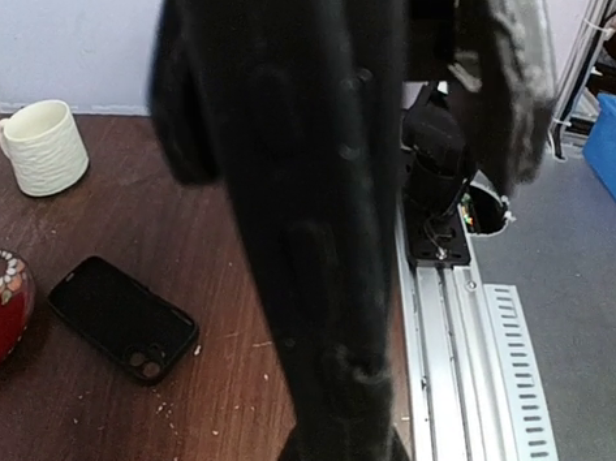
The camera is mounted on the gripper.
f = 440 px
Operator: If the two vertical halves of the frame changed places, would the black phone case at (142, 332) be found to the left of the centre line?
Robot: no
Operator: Pushing the black phone case at (142, 332) from its right side in the image, would it travel toward the edge or the middle of the photo?
Robot: the edge
